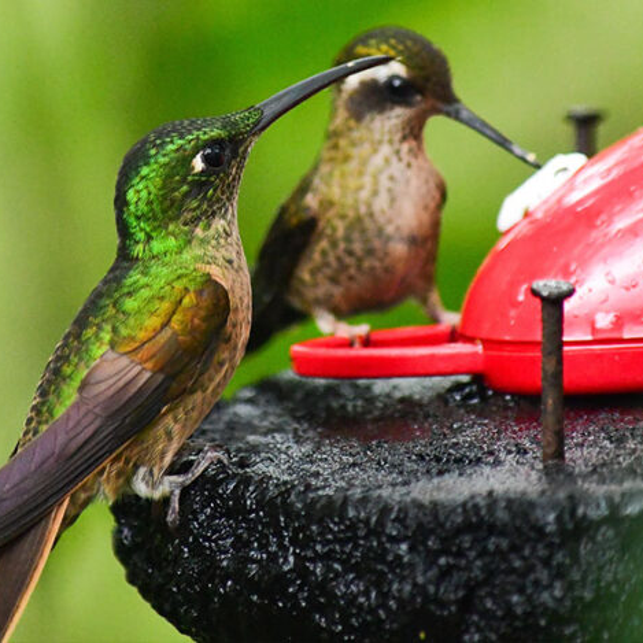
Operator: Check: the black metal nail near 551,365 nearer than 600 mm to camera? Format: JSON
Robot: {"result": true}
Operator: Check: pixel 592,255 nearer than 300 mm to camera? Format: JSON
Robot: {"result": false}
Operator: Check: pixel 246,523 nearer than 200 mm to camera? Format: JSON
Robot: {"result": false}
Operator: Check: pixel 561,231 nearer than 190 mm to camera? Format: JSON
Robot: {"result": false}
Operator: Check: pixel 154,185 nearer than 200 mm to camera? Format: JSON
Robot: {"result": false}
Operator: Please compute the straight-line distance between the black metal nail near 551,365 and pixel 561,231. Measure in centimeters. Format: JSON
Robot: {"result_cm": 8.2}
